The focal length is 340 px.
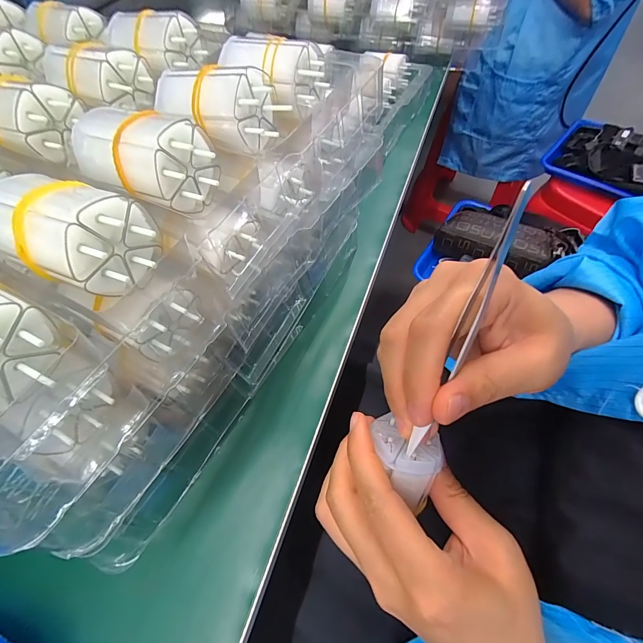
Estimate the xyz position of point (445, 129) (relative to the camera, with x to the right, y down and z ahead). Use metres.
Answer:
(0.392, -0.605, 1.086)

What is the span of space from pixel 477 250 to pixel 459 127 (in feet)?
2.04

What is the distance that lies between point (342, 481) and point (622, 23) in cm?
110.9

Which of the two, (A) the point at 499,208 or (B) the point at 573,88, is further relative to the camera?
(B) the point at 573,88

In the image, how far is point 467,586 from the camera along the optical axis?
0.14 m

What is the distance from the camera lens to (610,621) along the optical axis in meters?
0.16

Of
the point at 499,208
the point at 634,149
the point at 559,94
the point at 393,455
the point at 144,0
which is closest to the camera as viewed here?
the point at 393,455

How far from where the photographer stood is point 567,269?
0.836ft

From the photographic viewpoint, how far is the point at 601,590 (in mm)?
171

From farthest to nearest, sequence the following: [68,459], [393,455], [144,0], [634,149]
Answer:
[144,0] → [634,149] → [393,455] → [68,459]

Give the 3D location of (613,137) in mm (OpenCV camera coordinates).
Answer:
(675, -425, 797)

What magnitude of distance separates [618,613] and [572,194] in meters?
0.84

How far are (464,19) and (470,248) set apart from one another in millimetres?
319

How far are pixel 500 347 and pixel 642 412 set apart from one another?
82mm

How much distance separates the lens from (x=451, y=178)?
148.4cm

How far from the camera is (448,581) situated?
141 mm

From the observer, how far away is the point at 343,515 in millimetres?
167

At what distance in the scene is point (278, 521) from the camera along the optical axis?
208 millimetres

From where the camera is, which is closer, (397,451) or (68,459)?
(68,459)

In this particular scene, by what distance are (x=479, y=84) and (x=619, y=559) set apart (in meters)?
1.07

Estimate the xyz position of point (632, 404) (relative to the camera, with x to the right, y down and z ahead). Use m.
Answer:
(0.160, 0.043, 0.177)

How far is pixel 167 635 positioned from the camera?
18.6 cm

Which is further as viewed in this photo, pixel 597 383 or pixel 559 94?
pixel 559 94
